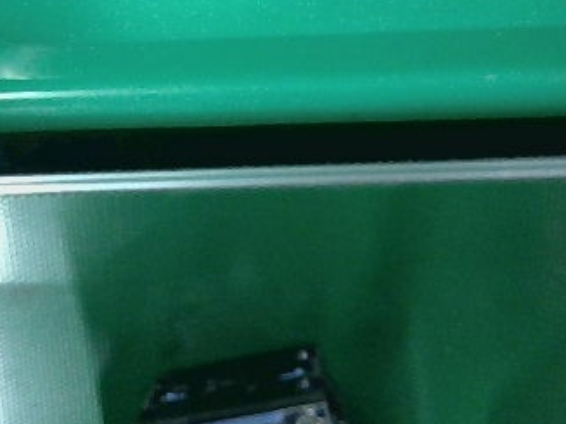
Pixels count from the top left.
Q1. How far into the scene is pixel (35, 118), counting from the camera? (Unit: metres)
A1. ~0.190 m.

Q2. Is the separation between pixel (514, 177) and the camera under 0.09 m?
A2. No.

Q3. Which is closer to the camera if you compare pixel (257, 16) and pixel (483, 194)?
A3. Pixel (483, 194).

Q4. Which is nearer in depth, pixel (63, 397) or pixel (18, 172)?
A4. Pixel (63, 397).

Q5. Kindly provide the distance between pixel (18, 172) and pixel (532, 279). (Unit: metres)
A5. ~0.134 m.

Q6. What is the direct line distance between pixel (63, 397) and pixel (514, 177)? (Unit: metres)
A6. ~0.097 m.

Q7. For this image, determine the depth of pixel (532, 279). (Unit: metres)
A7. ~0.156 m.

